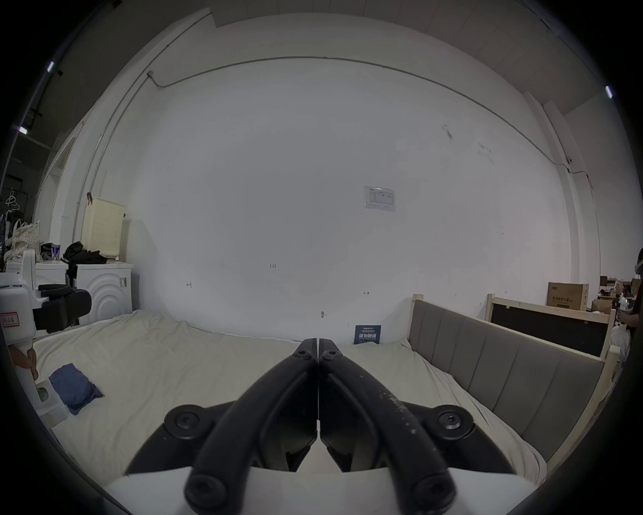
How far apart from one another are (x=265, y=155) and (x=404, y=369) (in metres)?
1.568

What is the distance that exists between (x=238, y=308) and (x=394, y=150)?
1610 mm

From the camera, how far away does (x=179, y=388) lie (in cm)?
43.8

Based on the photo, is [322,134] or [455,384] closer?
[455,384]

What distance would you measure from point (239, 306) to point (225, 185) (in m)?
0.853

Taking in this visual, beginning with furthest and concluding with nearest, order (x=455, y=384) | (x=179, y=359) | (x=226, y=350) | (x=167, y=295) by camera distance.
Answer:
1. (x=167, y=295)
2. (x=226, y=350)
3. (x=179, y=359)
4. (x=455, y=384)

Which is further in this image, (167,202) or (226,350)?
(167,202)

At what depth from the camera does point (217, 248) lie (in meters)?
1.178

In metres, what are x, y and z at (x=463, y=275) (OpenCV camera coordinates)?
(1.110, 0.133, 1.220)

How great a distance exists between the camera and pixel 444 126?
4.180 ft

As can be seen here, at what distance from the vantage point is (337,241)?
47.37 inches

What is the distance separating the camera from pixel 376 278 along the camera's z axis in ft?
3.941

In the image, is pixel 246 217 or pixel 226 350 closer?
pixel 226 350

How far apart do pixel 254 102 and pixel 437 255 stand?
6.389ft

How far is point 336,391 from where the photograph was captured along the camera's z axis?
0.068 m

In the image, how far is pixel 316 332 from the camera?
3.852 ft

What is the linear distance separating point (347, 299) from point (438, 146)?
4.914 feet

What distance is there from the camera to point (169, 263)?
3.814ft

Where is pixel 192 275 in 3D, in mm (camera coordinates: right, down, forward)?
(-937, 125, 1164)

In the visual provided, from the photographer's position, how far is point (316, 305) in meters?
1.183

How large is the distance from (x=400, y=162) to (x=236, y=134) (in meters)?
1.297

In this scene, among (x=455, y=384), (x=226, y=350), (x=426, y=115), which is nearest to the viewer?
(x=455, y=384)

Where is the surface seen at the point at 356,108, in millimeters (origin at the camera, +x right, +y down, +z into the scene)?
(284, -1242, 1243)
